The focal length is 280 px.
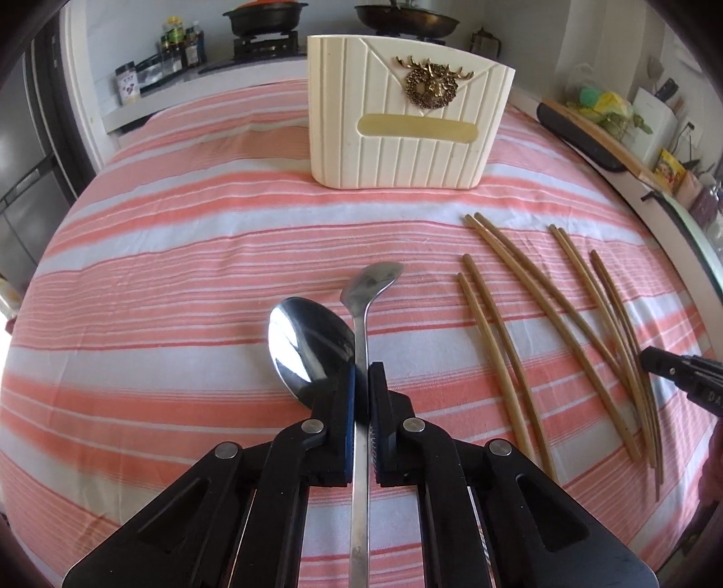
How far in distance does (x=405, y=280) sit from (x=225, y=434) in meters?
0.129

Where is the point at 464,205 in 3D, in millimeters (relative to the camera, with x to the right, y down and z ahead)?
(88, -78, 213)

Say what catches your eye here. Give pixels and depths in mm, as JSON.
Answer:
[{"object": "slim spoon", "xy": [368, 290], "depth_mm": 154}, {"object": "big spoon", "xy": [307, 339], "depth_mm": 113}, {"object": "tabletop", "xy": [135, 252], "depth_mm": 165}]

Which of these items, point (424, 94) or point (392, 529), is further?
point (424, 94)

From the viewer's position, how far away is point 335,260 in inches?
6.67

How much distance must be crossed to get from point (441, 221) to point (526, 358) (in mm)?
115

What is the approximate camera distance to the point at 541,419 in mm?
119

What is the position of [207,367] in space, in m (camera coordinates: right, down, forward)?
(-0.078, 0.035, 0.126)

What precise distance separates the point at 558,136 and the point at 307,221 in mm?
593

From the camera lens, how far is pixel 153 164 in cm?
24.2

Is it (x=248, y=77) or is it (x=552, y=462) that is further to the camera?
(x=248, y=77)

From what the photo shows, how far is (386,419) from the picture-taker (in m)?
0.077

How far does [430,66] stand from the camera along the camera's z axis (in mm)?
132

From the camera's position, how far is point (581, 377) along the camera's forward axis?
13.3 cm

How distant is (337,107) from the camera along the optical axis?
6.15 inches

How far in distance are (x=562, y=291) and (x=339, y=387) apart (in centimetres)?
18.3

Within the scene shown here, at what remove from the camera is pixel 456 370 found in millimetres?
134

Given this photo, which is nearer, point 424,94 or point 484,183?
point 424,94
